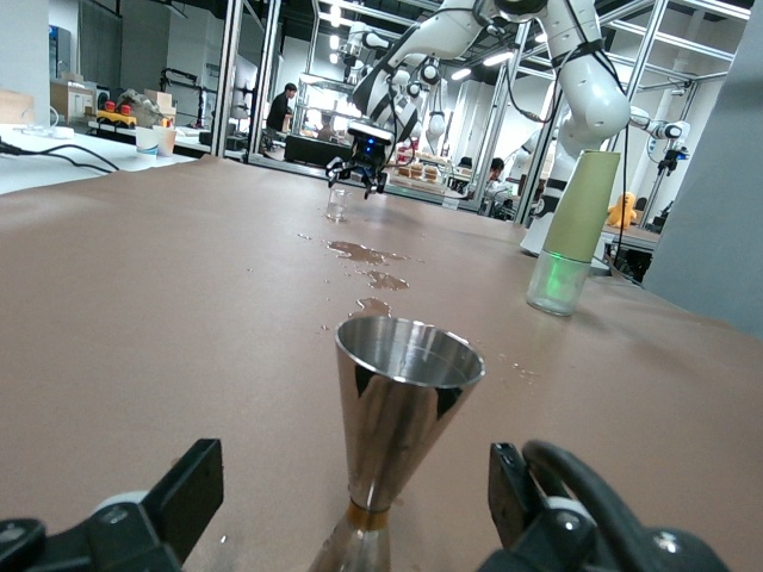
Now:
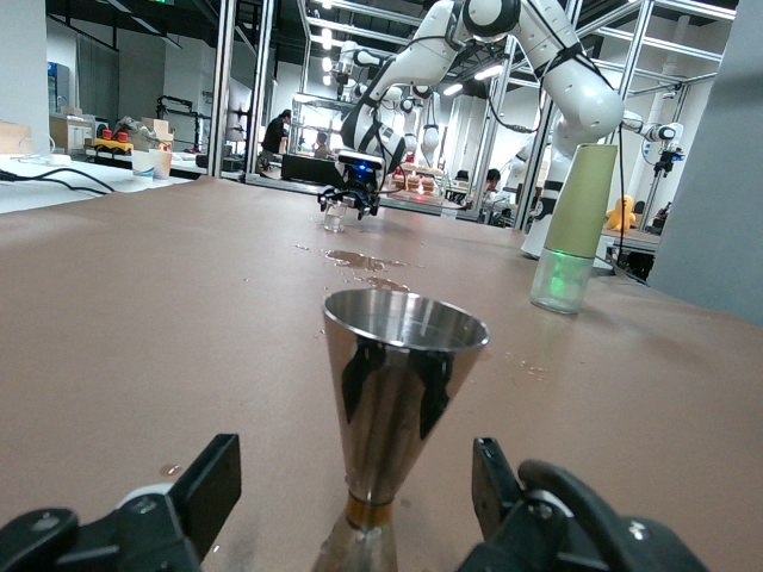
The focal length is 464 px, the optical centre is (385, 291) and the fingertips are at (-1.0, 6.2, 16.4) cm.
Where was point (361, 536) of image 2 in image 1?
[360, 538]
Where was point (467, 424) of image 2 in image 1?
[458, 426]
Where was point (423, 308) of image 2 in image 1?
[426, 335]
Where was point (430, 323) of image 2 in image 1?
[432, 350]
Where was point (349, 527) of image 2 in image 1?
[349, 529]
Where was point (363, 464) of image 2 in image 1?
[363, 475]
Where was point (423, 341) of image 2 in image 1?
[425, 367]
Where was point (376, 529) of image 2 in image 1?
[373, 532]
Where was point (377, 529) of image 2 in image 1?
[374, 532]
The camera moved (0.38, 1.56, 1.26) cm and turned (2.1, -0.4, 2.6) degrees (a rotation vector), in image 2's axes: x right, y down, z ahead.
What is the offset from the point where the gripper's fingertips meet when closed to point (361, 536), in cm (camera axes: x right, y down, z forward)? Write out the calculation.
Match in image 1: (360, 538)
Lens distortion: small
Without the rotation = (360, 538) rotated by (-2.1, 0.4, -2.6) degrees = (375, 561)
Shift in y = 561 - 536 = 25 px
Pixels from centre = 561 - 291 = 270 px
Depth = (focal length × move down - pixels from centre × move ahead) / shift = (464 × 1.56 - 270 × 1.26) / 25 = (723.84 - 340.2) / 25 = 383.64 / 25 = 15.3 cm
Right of the camera = (x - centre x) × depth / focal length = (361 - 385) × 15.3 / 464 = -0.8 cm
Down from the camera = (y - centre y) × depth / focal length = (536 - 291) × 15.3 / 464 = 8.1 cm
Offset = (right, down, depth) - fingertips = (-0.8, 8.1, 15.3) - (-1.0, 6.2, 16.4) = (0.2, 1.9, -1.1) cm
Would closing now pinch that exact spot? no
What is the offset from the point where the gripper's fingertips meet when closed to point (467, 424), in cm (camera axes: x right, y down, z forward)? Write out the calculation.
Match in image 1: (458, 426)
Lens distortion: small
Without the rotation = (458, 426) rotated by (-2.1, 0.4, -2.6) degrees = (469, 441)
Shift in y = 441 - 424 = 17 px
Pixels from centre = 441 - 291 = 150 px
Depth = (focal length × move down - pixels from centre × move ahead) / shift = (464 × 1.56 - 150 × 1.26) / 17 = (723.84 - 189) / 17 = 534.84 / 17 = 31.5 cm
Right of the camera = (x - centre x) × depth / focal length = (467 - 385) × 31.5 / 464 = 5.6 cm
Down from the camera = (y - centre y) × depth / focal length = (424 - 291) × 31.5 / 464 = 9.0 cm
Offset = (right, down, depth) - fingertips = (5.6, 9.0, 31.5) - (-1.0, 6.2, 16.4) = (6.6, 2.8, 15.1) cm
Would closing now pinch that exact spot? no
